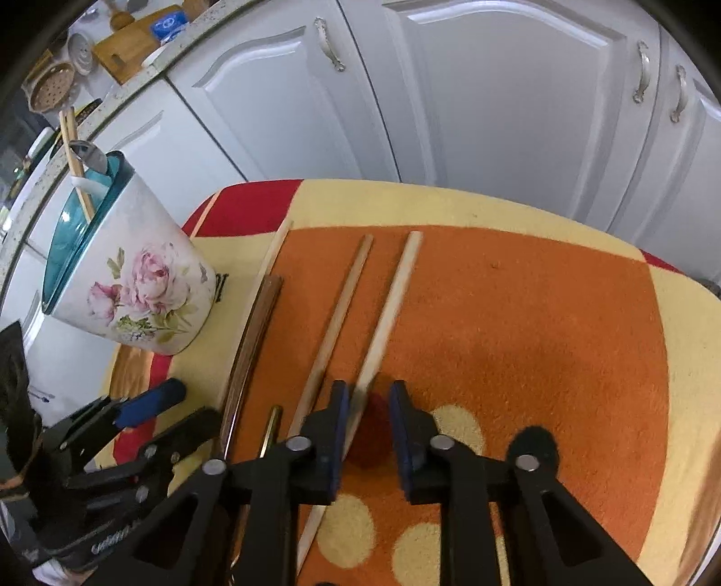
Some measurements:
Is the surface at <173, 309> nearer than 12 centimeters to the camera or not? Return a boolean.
False
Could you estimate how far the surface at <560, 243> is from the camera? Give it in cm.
12.8 centimeters.
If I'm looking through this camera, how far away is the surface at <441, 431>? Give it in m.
0.114 meters.
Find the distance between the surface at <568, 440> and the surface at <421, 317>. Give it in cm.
9.7 centimeters.
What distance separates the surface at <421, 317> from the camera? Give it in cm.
13.8 centimeters.
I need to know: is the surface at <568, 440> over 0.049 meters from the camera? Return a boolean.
True
